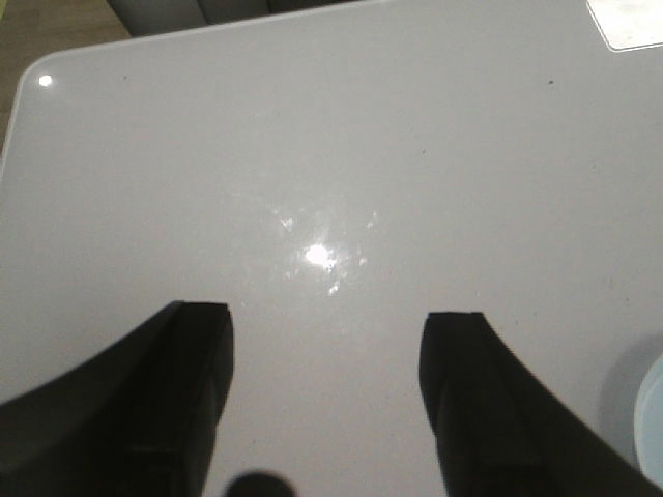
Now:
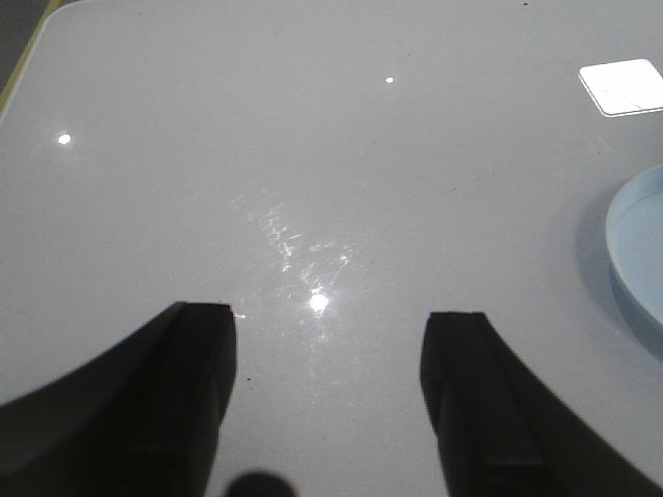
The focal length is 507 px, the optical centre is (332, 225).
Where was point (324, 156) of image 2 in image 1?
[334, 292]
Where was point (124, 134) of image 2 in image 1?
[119, 253]
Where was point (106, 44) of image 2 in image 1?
[87, 120]
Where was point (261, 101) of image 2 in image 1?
[263, 212]
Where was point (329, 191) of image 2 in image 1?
[342, 340]
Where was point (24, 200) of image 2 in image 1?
[20, 343]
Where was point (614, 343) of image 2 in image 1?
out of view
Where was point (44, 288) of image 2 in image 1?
hidden
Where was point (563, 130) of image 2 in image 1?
[586, 266]
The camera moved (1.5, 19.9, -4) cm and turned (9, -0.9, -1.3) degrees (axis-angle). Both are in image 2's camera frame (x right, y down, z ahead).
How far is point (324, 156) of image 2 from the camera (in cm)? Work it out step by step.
Same point in image 1: (334, 292)
Lens distortion: small
Corrected for the turn = (334, 292) rotated by (-9, 0.9, 1.3) degrees = (340, 376)
Disparity in y = 376 - 156 = 220 px
Pixels from centre = 376 - 225 = 151 px
Depth = (focal length * move down - pixels from centre * move ahead) / disparity = (507 * 19.9 - 151 * (-4)) / 220 = (10089.3 - (-604)) / 220 = 10693.3 / 220 = 48.6 cm
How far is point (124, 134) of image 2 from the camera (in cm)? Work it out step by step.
Same point in image 1: (119, 253)
Lens distortion: small
Corrected for the turn = (119, 253) rotated by (-9, 0.9, 1.3) degrees = (123, 329)
Disparity in y = 329 - 134 = 195 px
Pixels from centre = 329 - 225 = 104 px
Depth = (focal length * move down - pixels from centre * move ahead) / disparity = (507 * 19.9 - 104 * (-4)) / 195 = (10089.3 - (-416)) / 195 = 10505.3 / 195 = 53.9 cm
